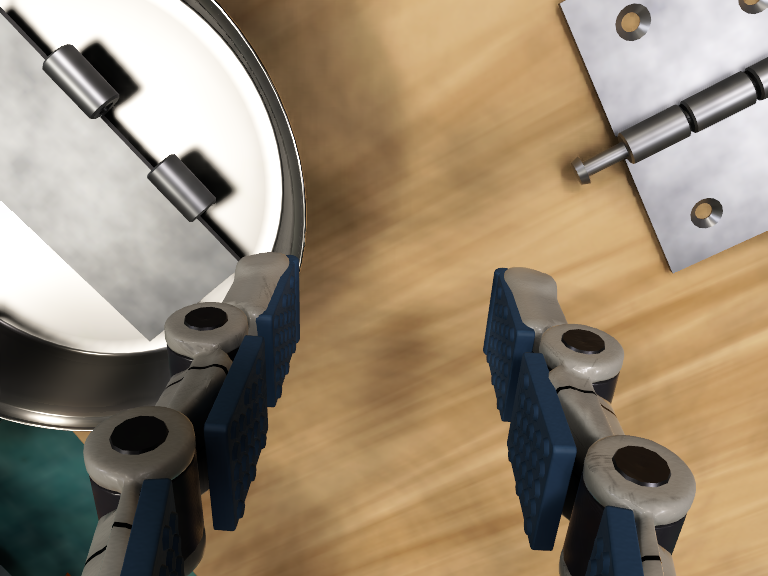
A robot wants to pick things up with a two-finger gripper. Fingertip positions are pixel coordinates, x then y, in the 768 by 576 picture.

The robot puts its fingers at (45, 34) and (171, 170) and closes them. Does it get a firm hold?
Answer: No

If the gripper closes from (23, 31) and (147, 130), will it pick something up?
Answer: Yes

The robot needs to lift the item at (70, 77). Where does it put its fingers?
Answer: [[49, 121], [124, 41]]

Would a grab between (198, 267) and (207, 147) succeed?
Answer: No

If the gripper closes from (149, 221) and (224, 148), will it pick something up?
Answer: Yes

